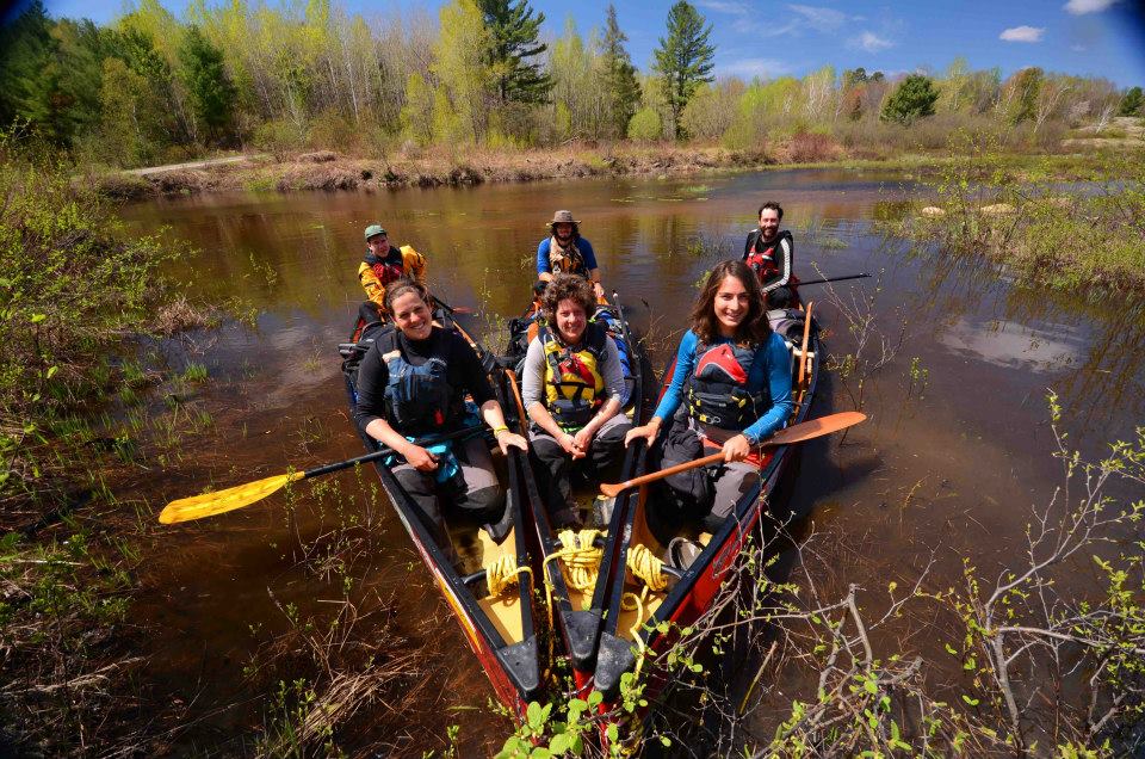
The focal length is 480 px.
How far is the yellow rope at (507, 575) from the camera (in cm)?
265.4
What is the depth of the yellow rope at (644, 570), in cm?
264.3
